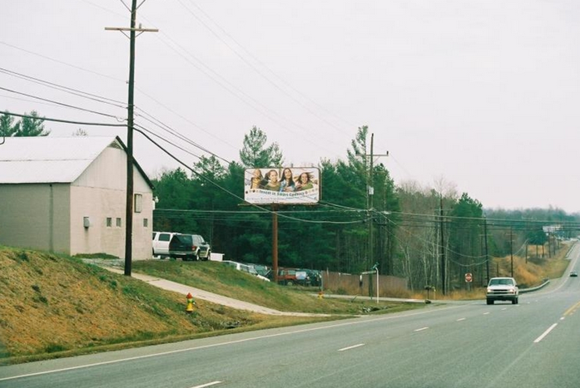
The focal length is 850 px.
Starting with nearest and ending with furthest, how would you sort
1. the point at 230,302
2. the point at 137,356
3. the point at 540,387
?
the point at 540,387 < the point at 137,356 < the point at 230,302

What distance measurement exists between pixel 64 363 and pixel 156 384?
517 centimetres

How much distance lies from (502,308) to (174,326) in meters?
24.8

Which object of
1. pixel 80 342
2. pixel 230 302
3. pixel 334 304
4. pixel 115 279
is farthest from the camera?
pixel 334 304

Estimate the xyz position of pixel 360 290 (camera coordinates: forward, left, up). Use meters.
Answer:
(73.94, -6.13, -8.36)

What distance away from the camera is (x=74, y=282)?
28312mm

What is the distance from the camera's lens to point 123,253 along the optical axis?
47250 millimetres

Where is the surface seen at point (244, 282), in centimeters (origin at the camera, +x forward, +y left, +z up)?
(4747, 254, -490)

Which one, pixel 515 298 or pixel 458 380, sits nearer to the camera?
pixel 458 380

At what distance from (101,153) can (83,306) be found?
63.9ft

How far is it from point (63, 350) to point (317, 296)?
124 feet

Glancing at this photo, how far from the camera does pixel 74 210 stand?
1647 inches

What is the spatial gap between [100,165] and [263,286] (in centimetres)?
1155

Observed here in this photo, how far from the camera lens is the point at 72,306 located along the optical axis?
2598cm

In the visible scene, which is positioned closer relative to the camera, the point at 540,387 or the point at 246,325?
the point at 540,387

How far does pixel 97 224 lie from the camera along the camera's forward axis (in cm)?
4397

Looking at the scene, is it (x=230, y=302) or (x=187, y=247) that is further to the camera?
(x=187, y=247)

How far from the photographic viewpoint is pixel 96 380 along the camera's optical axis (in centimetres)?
1418

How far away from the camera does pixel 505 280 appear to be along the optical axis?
58.8m

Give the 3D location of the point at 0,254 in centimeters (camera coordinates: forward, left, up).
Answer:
(2647, 898, -188)

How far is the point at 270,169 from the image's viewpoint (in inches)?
2714

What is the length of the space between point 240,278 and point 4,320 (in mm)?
26701

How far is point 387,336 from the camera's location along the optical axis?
82.5 feet
